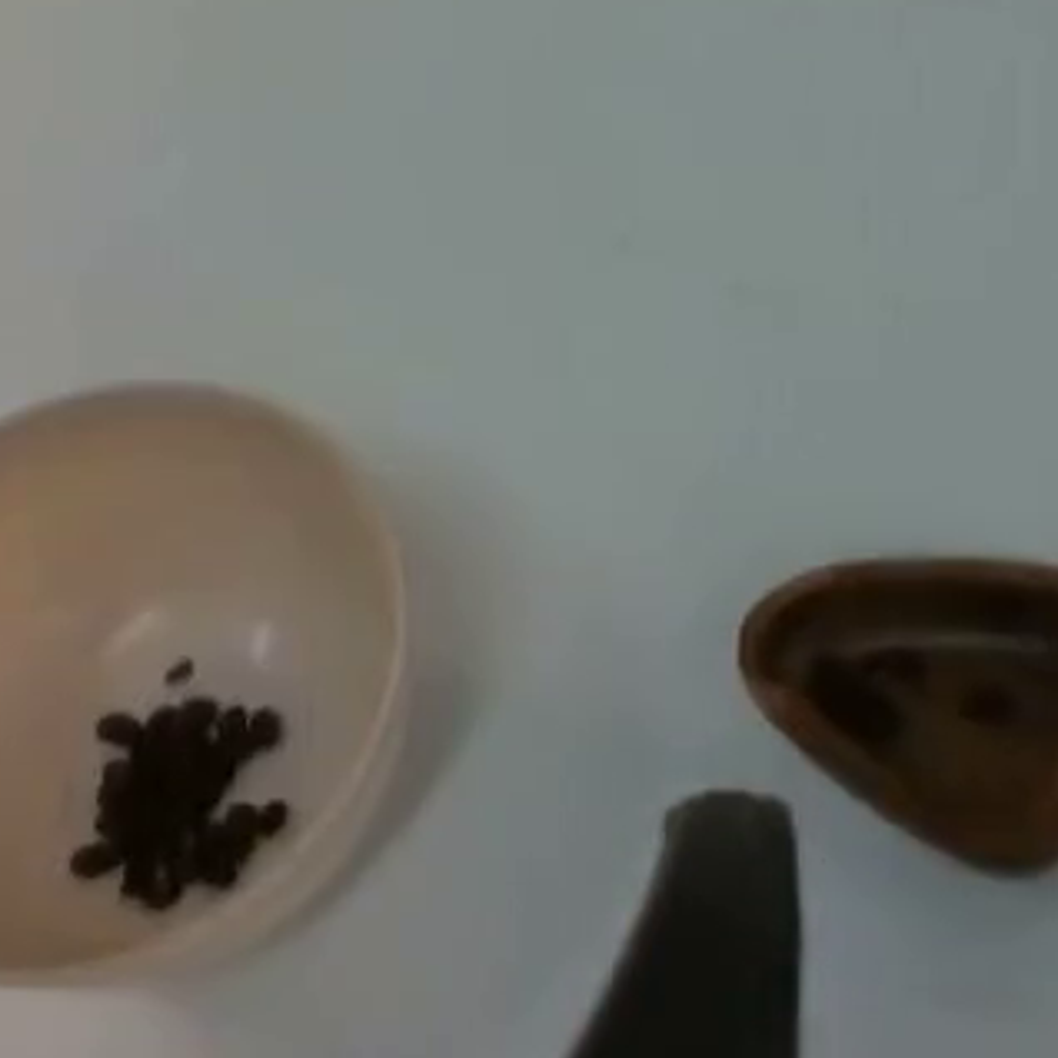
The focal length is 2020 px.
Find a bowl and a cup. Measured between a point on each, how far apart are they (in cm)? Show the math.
Bowl: at (84, 677), depth ≈ 51.7 cm
Cup: at (946, 703), depth ≈ 47.2 cm
Offset across the image ≈ 21.3 cm
Depth offset = 51.7 − 47.2 = 4.5 cm
Straight-line distance = √(offset across the image² + depth offset²) = √(21.3² + 4.5²) = 21.8 cm
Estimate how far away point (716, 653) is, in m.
0.509
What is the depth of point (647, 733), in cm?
50.1
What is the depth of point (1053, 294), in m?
0.549
